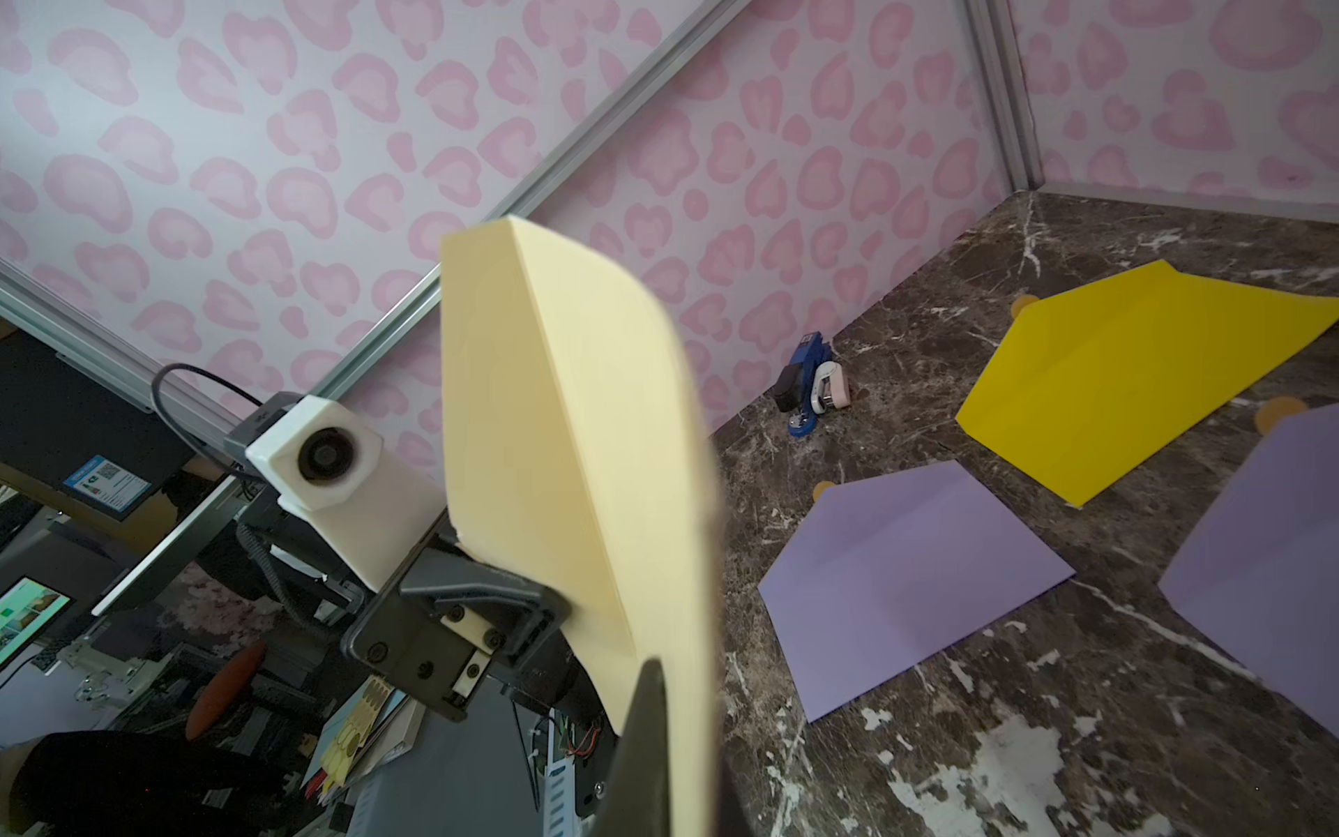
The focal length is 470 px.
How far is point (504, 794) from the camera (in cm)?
51.8
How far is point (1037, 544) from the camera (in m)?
0.36
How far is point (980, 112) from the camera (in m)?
0.60
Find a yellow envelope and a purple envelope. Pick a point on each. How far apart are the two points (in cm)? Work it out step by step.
Yellow envelope: pixel (1132, 353), depth ≈ 39.8 cm
Purple envelope: pixel (909, 559), depth ≈ 40.8 cm
Offset across the image ≈ 24.9 cm
Depth offset = 40.8 - 39.8 = 1.0 cm
Straight-line distance = √(offset across the image² + depth offset²) = √(24.9² + 1.0²) = 24.9 cm
